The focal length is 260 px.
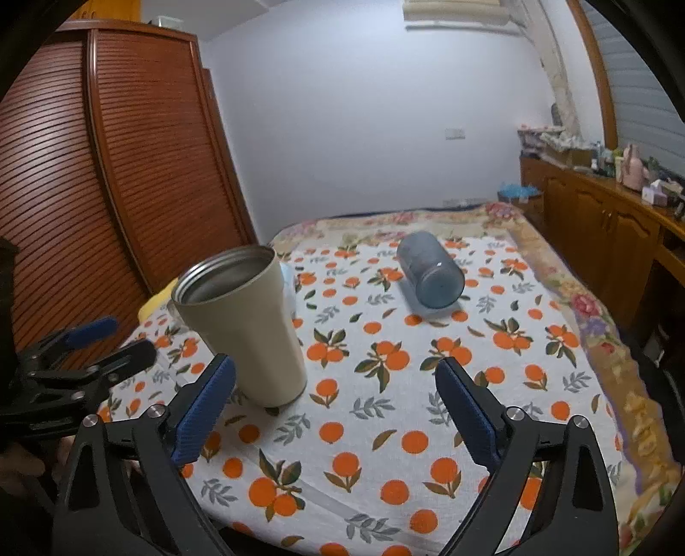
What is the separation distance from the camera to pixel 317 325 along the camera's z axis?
326 millimetres

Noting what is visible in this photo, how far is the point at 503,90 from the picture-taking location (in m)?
1.388

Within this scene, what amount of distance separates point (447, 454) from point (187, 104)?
4.977ft

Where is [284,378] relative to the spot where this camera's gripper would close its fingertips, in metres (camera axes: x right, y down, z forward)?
(-0.044, 0.045, 0.083)

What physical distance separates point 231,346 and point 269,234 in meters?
2.526

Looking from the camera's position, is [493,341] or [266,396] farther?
[493,341]

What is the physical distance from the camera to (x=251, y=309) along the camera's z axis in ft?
0.545

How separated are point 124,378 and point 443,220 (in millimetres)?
1387

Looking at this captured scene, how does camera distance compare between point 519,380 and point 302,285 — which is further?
point 302,285

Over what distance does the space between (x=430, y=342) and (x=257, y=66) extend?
100.56 inches

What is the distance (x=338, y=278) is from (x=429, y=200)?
1.984 m

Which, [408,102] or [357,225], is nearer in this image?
[357,225]

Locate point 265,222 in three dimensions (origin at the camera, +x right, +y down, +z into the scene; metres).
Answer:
(-0.690, -0.603, 2.508)

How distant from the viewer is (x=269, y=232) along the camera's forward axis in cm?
256.3

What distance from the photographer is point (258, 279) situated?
6.45 inches

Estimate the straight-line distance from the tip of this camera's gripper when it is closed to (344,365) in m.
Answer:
0.139

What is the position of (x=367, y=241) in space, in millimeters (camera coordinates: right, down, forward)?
(149, -193, 1197)

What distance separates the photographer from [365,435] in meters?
0.188

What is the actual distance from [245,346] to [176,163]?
1133 mm

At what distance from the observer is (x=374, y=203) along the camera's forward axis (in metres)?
2.205

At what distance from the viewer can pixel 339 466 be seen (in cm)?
16.7

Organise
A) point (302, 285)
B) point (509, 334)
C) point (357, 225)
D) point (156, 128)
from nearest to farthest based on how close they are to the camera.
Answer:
point (509, 334), point (302, 285), point (156, 128), point (357, 225)

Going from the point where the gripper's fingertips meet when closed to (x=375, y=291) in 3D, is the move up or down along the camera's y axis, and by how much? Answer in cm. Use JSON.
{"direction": "up", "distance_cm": 2.5}

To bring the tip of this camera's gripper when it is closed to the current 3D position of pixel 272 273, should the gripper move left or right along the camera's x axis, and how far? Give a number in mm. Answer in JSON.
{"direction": "left", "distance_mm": 44}

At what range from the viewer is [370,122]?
1.831m

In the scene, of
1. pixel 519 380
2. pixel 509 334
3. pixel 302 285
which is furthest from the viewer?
pixel 302 285

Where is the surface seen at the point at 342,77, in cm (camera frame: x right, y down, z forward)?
(6.1, -166.6, 165.0)
